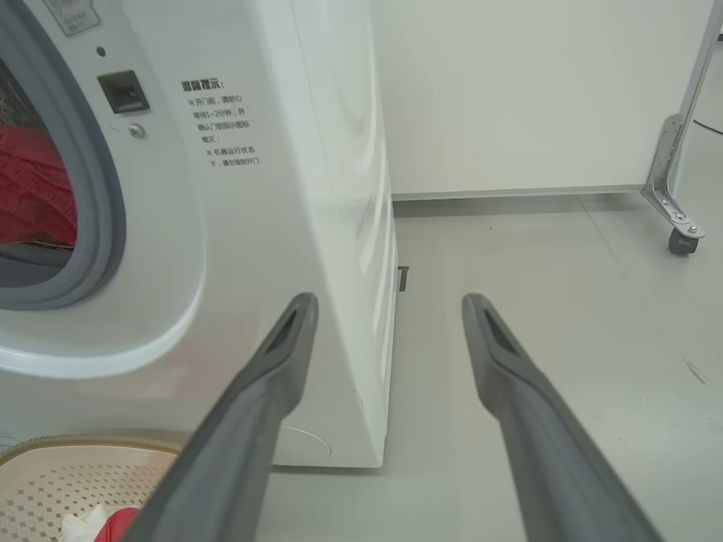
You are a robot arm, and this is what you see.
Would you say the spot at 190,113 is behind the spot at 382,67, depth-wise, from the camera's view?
no

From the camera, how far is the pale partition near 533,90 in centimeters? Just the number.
79.2

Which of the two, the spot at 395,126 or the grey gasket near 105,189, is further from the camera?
spot at 395,126

